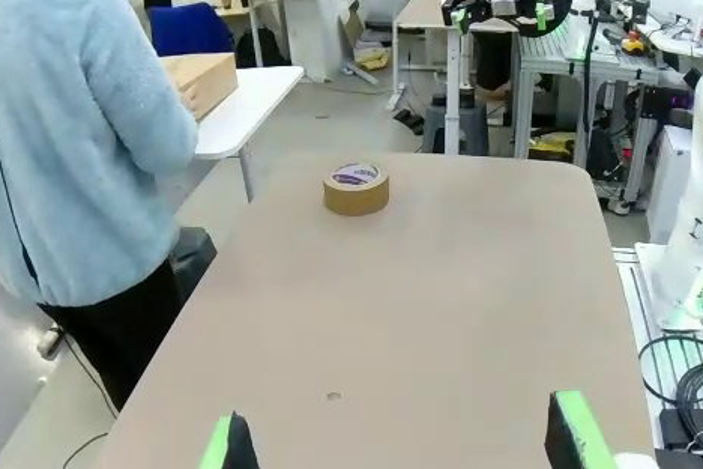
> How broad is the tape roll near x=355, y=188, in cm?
10.4 centimeters
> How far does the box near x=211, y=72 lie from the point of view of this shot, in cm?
131.8 centimeters
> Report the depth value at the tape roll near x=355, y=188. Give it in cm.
85.2 centimeters
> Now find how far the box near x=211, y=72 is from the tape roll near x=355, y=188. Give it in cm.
70.5 centimeters
